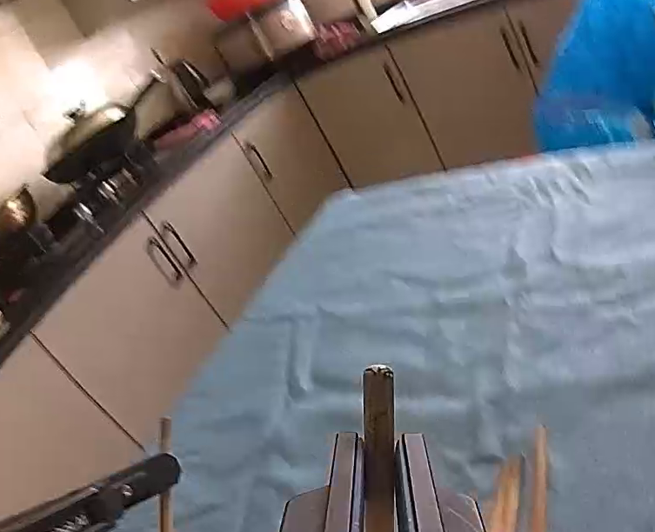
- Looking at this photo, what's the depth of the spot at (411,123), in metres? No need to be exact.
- Roughly 1.61 metres.
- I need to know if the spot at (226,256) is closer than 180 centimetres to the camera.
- Yes.
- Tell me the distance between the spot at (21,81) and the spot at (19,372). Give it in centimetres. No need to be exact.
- Roughly 106 centimetres.
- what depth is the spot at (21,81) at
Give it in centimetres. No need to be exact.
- Roughly 146 centimetres.
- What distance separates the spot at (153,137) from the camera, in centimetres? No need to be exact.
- Roughly 176 centimetres.
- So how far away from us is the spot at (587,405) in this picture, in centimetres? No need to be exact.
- Roughly 28 centimetres.
